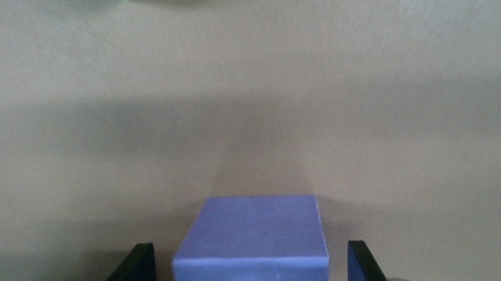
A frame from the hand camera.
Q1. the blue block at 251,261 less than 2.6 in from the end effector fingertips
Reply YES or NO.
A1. YES

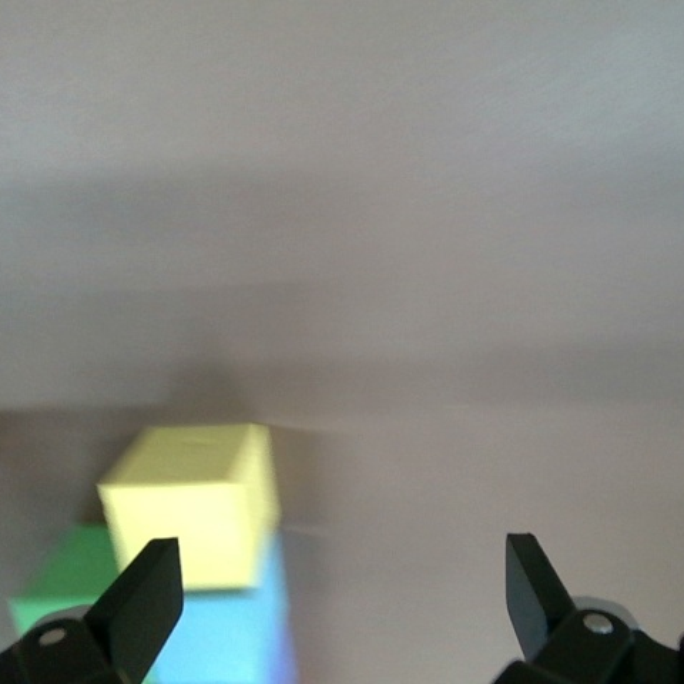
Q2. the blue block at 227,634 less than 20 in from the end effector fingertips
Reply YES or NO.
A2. YES

